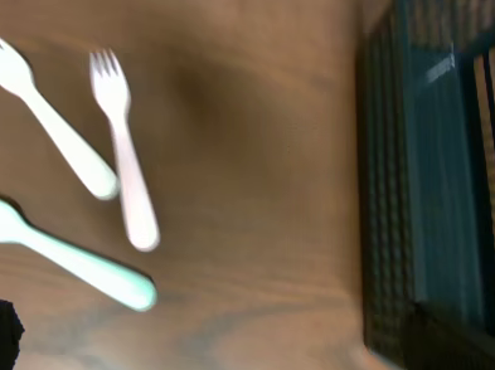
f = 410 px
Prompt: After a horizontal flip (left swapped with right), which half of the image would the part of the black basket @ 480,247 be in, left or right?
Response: Left.

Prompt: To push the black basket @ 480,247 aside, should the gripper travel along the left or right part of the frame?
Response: Right.

